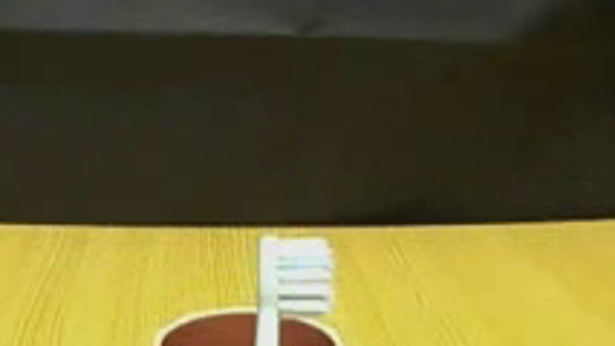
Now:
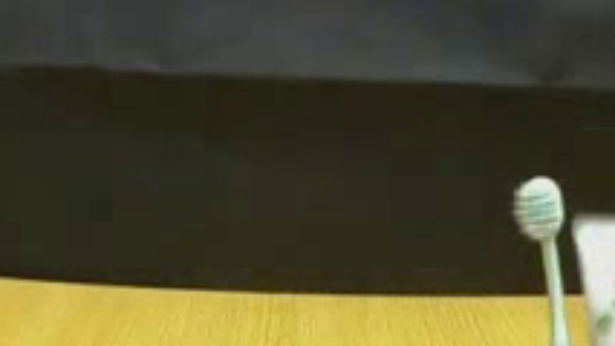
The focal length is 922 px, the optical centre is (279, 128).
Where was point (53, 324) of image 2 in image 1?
out of view
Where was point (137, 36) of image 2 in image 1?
out of view
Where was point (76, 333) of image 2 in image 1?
out of view
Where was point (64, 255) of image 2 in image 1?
out of view
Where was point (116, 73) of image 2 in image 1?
out of view
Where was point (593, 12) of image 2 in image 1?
out of view
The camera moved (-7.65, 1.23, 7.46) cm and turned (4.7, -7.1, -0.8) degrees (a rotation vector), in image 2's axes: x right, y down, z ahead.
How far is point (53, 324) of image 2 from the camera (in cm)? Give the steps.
In image 1: out of view, so can't triangulate
Estimated depth ≈ 54.0 cm
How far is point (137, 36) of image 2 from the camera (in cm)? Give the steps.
In image 1: out of view, so can't triangulate
Estimated depth ≈ 62.0 cm
